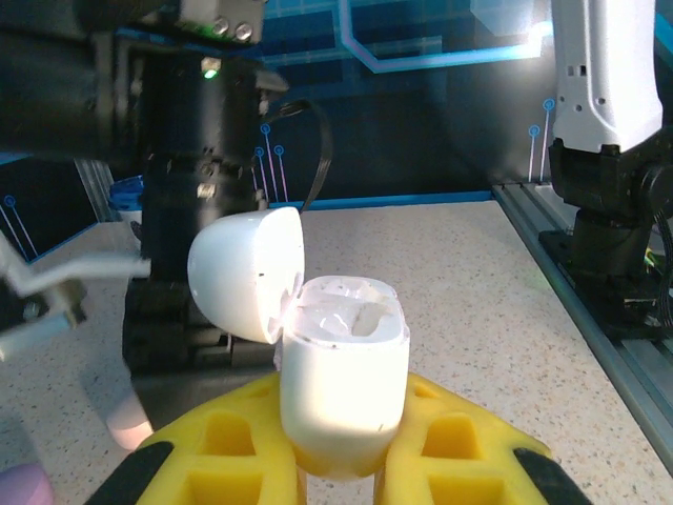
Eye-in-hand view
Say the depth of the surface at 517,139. 66.3 cm
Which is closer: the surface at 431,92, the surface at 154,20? The surface at 154,20
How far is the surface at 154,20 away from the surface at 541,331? 35.2 cm
